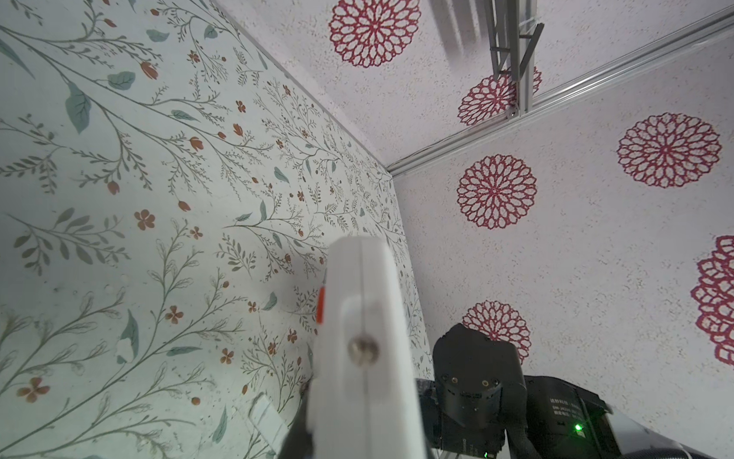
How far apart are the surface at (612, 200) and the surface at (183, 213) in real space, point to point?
Just about 0.882m.
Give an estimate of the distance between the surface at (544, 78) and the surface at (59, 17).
roughly 0.880m
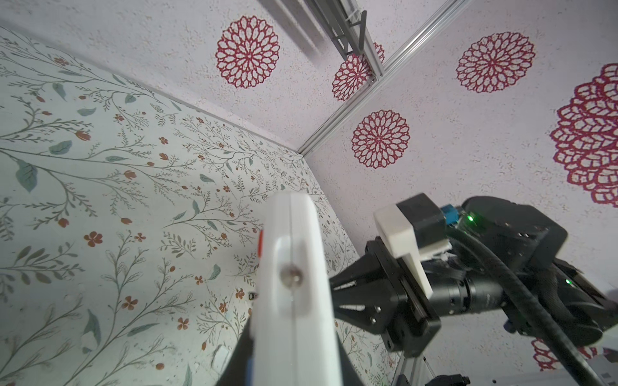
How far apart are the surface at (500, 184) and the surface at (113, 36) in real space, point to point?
Just about 0.980m.
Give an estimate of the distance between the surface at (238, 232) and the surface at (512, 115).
roughly 0.786m
